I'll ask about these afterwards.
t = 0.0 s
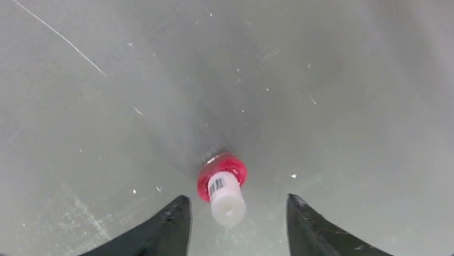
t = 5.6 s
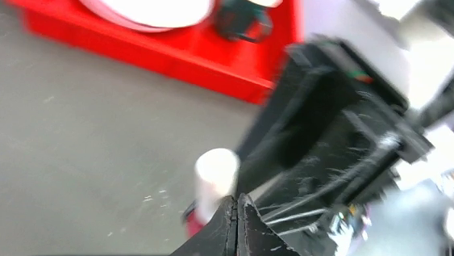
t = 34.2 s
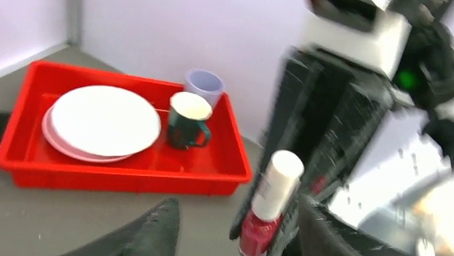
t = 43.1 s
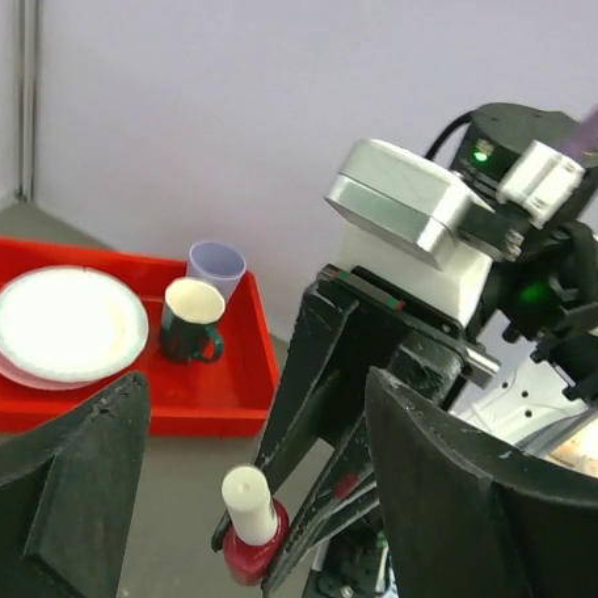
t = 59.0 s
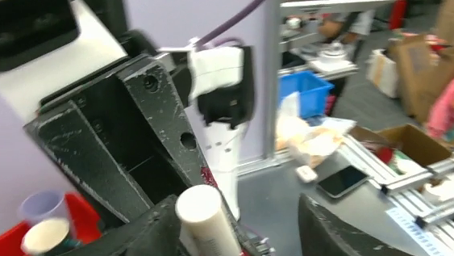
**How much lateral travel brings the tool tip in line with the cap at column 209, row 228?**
left: 0.9 centimeters

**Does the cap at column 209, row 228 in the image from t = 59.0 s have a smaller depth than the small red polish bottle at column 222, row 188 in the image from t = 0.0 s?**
yes

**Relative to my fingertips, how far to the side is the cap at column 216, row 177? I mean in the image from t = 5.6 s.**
left: 0.9 centimeters

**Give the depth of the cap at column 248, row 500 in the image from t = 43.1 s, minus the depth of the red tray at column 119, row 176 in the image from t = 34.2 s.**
-37.6 centimeters

